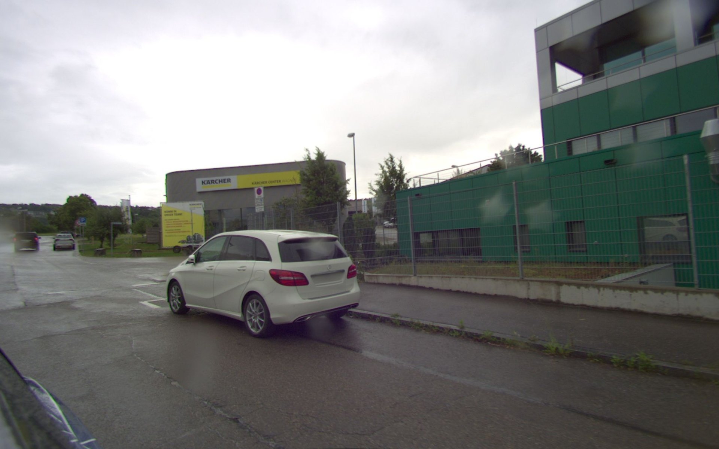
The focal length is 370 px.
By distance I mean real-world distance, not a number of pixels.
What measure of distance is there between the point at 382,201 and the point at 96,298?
660 inches

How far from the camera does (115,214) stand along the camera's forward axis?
1472 inches

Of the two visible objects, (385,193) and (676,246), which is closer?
(676,246)

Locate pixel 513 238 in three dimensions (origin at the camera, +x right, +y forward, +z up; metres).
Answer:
(6.37, 14.93, -0.61)

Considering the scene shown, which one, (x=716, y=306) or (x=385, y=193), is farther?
(x=385, y=193)

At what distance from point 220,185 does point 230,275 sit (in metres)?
39.0

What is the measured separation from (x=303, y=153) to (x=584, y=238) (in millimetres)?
13640

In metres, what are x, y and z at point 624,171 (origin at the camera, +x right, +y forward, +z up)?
(8.59, 11.84, 1.60)

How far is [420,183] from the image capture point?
1977 centimetres

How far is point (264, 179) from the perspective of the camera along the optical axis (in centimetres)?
4162

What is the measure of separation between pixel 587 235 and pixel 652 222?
190cm

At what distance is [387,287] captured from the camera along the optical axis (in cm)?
937

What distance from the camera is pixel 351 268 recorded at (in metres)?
6.02

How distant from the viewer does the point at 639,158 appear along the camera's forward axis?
11549 millimetres

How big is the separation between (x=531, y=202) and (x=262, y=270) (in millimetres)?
12093

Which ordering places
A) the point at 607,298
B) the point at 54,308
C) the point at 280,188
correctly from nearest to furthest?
the point at 607,298
the point at 54,308
the point at 280,188

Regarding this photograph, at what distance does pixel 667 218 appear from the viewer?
1126 centimetres

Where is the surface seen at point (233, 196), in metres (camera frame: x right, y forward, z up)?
(-13.60, 42.21, 2.99)

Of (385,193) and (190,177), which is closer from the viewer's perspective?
(385,193)

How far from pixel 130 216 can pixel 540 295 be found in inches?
1590

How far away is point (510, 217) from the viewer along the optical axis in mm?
15008

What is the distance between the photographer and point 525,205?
14.5 m

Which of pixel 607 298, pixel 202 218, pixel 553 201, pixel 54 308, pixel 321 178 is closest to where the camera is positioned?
pixel 607 298
